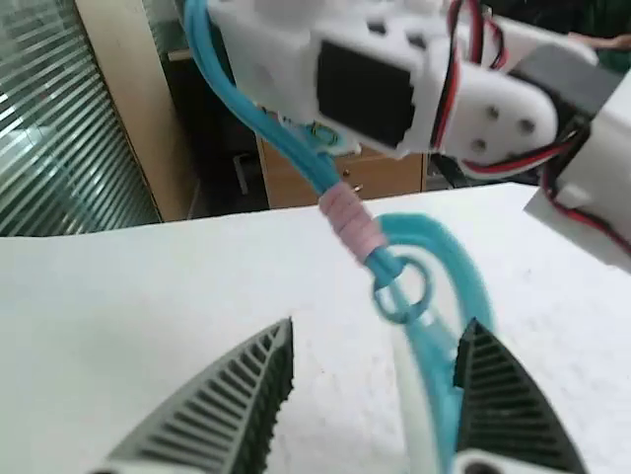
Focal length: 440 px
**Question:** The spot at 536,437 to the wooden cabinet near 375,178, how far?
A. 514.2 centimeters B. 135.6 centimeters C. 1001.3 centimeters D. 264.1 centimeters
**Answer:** B

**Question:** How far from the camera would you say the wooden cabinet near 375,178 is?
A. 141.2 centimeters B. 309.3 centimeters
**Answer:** A

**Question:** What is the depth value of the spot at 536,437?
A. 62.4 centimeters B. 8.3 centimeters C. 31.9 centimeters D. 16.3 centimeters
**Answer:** B

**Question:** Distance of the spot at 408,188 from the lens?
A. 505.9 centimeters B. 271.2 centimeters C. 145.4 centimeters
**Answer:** C

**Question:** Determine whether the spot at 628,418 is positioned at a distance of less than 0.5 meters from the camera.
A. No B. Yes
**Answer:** B

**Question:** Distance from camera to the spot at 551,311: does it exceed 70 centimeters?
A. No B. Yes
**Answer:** A

